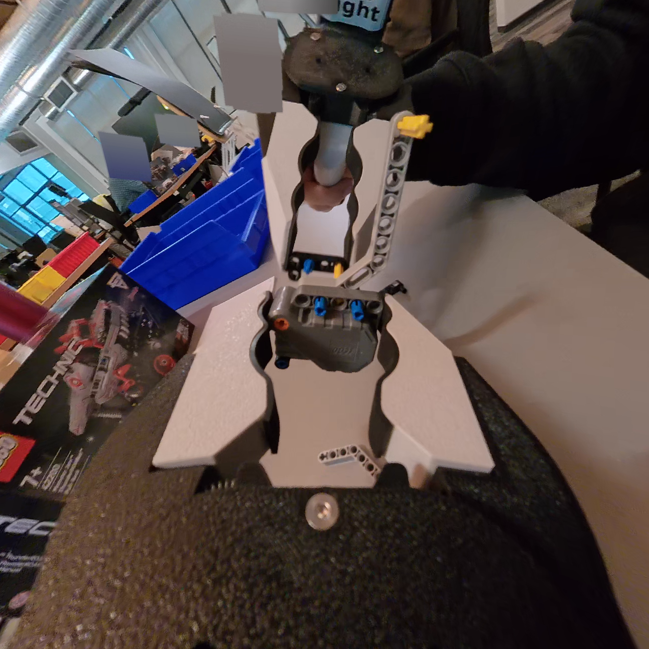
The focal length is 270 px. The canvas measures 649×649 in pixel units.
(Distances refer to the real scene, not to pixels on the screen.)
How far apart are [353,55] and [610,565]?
0.939 ft

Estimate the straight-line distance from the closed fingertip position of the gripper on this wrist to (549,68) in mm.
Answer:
258

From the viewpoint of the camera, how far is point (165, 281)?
1.539ft

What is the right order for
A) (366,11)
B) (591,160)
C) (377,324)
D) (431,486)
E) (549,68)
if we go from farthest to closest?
(591,160), (549,68), (366,11), (377,324), (431,486)

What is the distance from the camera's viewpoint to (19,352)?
26.9 centimetres

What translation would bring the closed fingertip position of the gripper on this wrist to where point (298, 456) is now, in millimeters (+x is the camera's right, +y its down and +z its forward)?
(-20, 115, 56)

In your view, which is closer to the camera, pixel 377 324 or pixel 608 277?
pixel 377 324

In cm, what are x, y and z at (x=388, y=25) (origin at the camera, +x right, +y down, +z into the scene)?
(16.7, -77.5, 70.7)

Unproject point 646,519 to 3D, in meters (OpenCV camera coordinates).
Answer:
(0.132, 0.080, 0.112)

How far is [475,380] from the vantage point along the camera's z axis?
3.28 inches

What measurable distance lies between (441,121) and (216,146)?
480.3cm

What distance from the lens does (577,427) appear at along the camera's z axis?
0.139m

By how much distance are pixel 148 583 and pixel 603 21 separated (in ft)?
1.255

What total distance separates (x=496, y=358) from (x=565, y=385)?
0.037m

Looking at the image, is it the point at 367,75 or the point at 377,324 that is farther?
the point at 367,75

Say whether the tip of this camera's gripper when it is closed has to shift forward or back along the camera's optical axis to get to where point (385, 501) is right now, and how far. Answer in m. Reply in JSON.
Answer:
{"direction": "back", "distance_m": 0.101}

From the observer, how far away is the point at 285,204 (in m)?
0.147

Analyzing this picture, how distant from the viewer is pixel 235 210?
0.568m

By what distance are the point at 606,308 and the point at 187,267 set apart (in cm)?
49.1

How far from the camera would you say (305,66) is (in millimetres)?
162

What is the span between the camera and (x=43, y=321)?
12.39 inches

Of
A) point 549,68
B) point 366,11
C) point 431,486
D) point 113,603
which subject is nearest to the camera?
point 113,603

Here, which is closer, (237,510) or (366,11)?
(237,510)

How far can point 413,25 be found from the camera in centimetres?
71.2

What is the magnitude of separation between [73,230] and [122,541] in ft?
19.468

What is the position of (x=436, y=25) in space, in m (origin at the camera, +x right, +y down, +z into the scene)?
(0.310, -0.829, 0.754)

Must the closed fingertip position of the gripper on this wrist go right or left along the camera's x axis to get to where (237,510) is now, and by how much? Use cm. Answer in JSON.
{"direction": "left", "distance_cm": 1.6}
